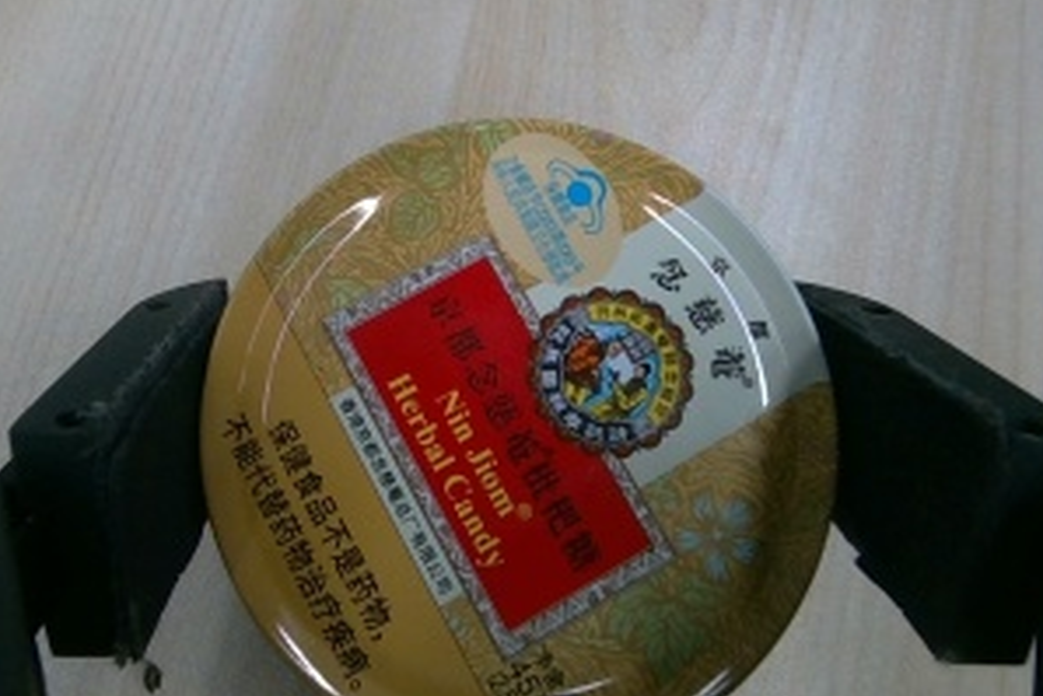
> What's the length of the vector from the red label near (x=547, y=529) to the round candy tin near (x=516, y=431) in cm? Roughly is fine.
I get 1cm.
